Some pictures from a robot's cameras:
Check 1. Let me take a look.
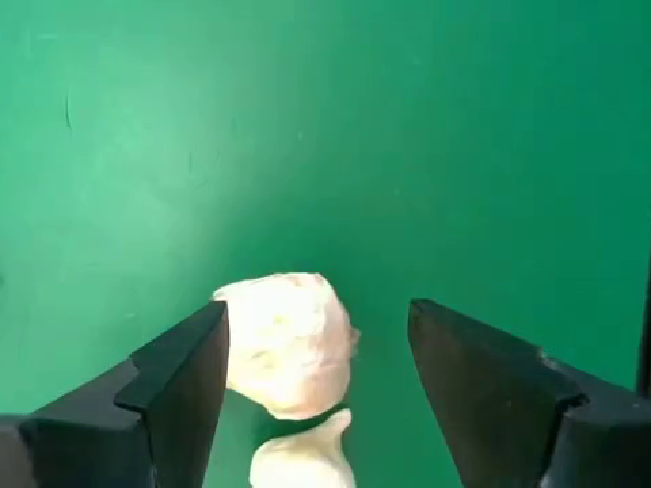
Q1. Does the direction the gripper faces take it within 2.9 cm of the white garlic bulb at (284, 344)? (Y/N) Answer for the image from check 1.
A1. Y

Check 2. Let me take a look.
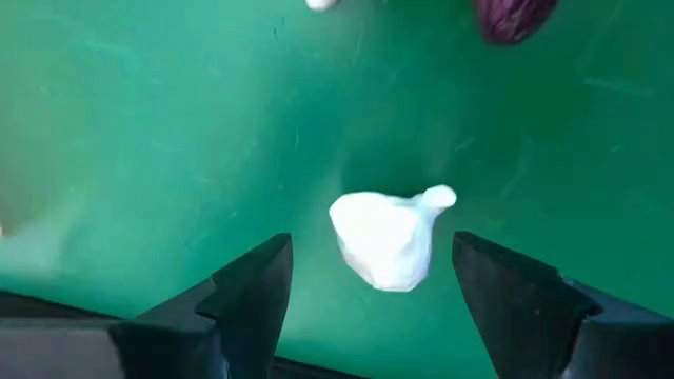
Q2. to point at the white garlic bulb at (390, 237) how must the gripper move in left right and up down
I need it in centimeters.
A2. right 0.5 cm; up 0.8 cm

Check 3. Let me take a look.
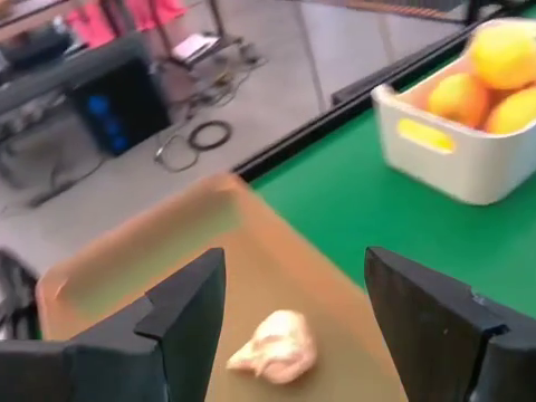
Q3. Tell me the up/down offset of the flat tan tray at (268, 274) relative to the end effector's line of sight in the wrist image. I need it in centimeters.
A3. down 11.4 cm

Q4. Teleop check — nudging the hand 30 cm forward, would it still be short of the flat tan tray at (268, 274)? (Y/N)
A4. N

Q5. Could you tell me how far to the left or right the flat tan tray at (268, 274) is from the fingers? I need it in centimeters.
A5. left 0.3 cm

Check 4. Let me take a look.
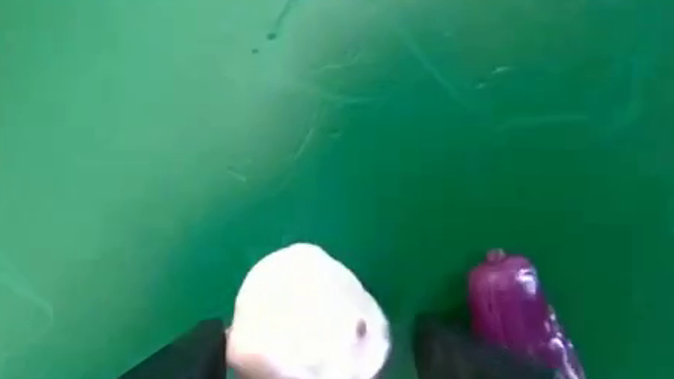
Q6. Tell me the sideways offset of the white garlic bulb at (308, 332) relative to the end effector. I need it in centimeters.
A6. left 0.3 cm

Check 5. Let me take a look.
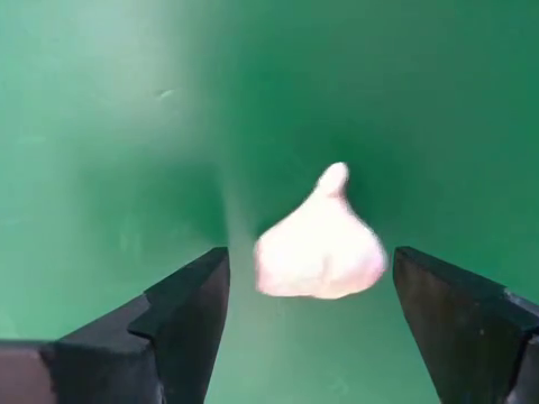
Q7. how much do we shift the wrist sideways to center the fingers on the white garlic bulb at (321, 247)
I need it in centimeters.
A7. right 0.2 cm

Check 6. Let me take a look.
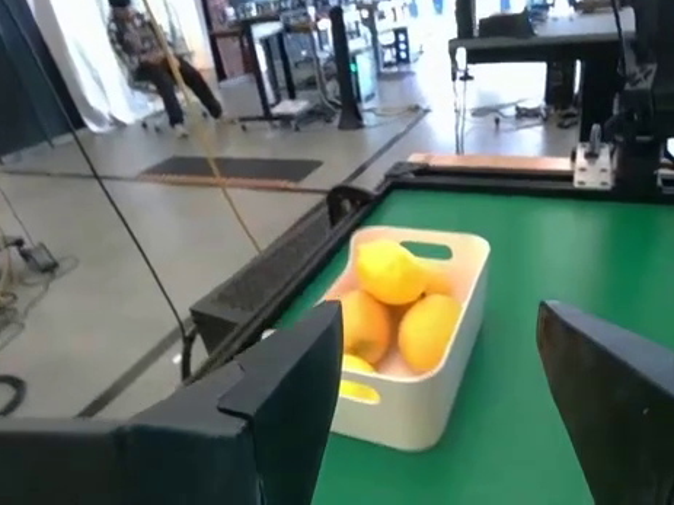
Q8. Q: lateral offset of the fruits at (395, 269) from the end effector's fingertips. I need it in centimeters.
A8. left 1.5 cm

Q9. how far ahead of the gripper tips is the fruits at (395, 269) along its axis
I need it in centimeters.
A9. approx. 27.3 cm

